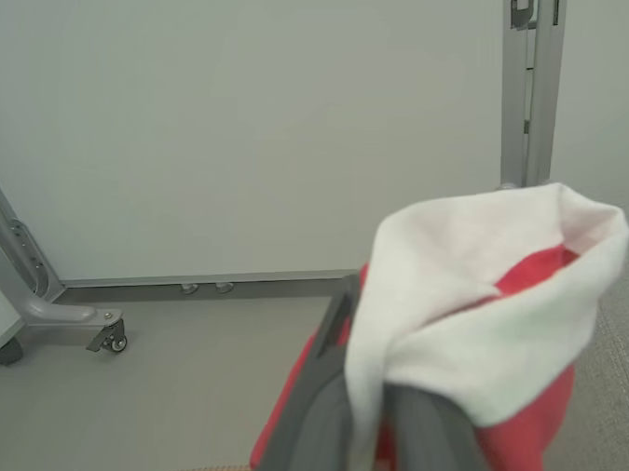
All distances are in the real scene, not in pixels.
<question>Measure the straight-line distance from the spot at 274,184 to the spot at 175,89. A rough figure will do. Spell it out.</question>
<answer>Twenty-two centimetres.</answer>
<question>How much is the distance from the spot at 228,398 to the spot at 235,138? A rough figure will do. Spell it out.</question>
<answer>Forty-four centimetres.</answer>
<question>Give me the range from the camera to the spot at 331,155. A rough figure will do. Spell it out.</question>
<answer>Seventy-seven centimetres.</answer>
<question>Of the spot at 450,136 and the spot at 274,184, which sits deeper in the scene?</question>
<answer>The spot at 274,184.</answer>
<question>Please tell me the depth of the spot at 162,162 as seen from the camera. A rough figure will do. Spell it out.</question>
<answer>Eighty-five centimetres.</answer>
